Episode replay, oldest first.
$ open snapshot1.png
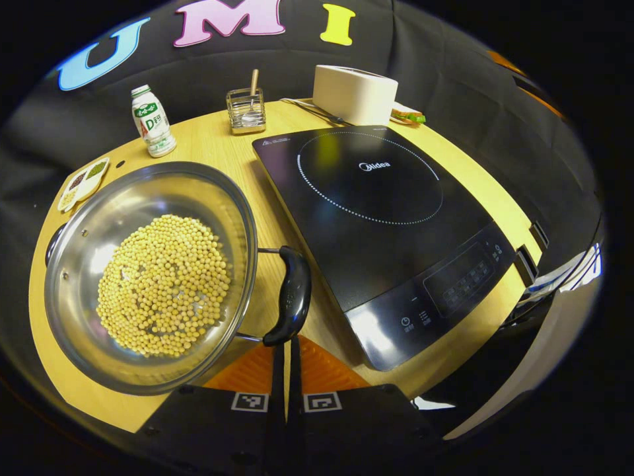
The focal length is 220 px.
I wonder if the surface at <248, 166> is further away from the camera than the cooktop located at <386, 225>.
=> Yes.
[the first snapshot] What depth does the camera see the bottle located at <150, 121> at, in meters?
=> The depth is 0.249 meters.
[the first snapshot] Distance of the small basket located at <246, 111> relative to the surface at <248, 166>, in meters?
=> The distance is about 0.172 meters.
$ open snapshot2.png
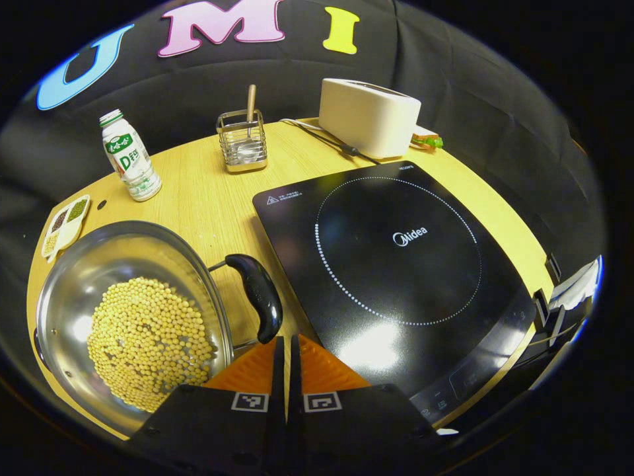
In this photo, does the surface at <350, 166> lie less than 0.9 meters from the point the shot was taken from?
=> Yes.
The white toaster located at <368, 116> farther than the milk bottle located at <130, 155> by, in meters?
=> Close to 0.111 meters.
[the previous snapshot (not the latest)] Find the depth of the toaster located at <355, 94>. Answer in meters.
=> 0.350 meters.
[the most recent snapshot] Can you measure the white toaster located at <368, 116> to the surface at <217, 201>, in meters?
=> They're about 0.313 meters apart.
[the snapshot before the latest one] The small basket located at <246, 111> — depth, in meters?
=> 0.351 meters from the camera.
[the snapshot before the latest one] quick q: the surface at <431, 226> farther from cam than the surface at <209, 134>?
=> No.
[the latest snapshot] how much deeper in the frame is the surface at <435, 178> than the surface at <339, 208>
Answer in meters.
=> Roughly 0.152 meters.
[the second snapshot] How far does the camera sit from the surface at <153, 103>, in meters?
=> It's roughly 0.289 meters from the lens.
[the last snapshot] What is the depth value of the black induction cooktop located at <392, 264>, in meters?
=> Maybe 0.181 meters.
